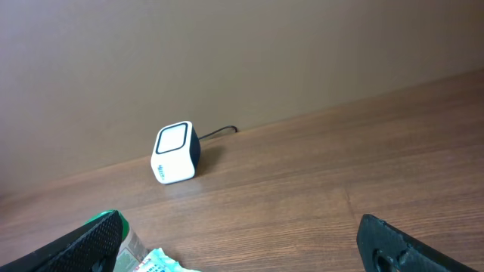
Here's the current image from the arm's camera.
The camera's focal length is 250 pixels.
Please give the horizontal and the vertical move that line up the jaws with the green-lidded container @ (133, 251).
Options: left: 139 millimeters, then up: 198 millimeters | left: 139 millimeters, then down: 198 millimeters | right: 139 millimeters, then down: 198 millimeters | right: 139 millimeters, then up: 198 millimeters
left: 139 millimeters, then down: 198 millimeters
